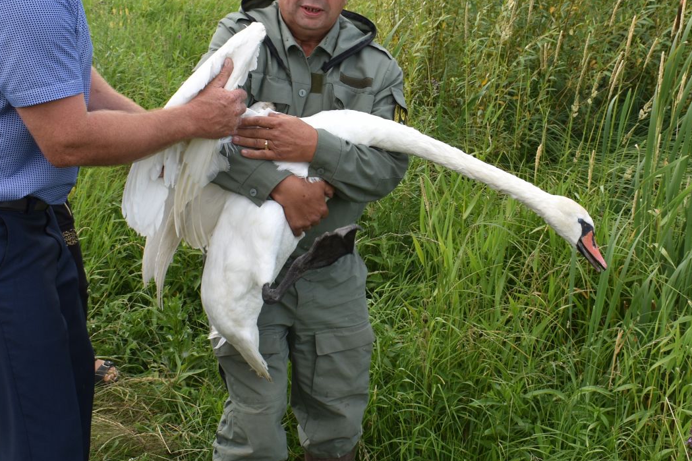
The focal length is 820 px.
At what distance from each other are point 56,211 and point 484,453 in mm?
1938

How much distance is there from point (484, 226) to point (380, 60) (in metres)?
1.23

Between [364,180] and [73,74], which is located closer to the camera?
[73,74]

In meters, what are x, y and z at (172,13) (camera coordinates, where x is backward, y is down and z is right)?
(-8.31, -2.21, -1.76)

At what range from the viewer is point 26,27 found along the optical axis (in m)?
2.22

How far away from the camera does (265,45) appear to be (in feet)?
9.85

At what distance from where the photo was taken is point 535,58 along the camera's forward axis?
15.4 feet

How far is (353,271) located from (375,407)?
756 millimetres

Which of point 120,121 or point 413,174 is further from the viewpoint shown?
point 413,174

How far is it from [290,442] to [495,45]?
2511 mm

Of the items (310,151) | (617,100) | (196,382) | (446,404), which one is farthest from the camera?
(617,100)

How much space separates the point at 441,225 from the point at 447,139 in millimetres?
1071

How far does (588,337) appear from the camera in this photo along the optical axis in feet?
11.1

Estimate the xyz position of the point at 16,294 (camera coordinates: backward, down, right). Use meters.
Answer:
(-2.51, 0.19, -0.99)

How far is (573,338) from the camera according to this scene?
11.9 ft

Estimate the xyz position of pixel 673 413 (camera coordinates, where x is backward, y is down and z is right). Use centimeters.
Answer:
(-308, 69, 124)

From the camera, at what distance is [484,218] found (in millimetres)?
4073

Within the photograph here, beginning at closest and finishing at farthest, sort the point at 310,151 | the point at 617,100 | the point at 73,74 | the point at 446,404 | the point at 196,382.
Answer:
the point at 73,74, the point at 310,151, the point at 446,404, the point at 196,382, the point at 617,100

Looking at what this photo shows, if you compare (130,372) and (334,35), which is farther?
(130,372)

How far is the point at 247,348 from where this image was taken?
2792mm

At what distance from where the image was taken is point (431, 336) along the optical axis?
352cm

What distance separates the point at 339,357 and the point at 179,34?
5.10 m

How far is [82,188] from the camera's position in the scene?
484cm
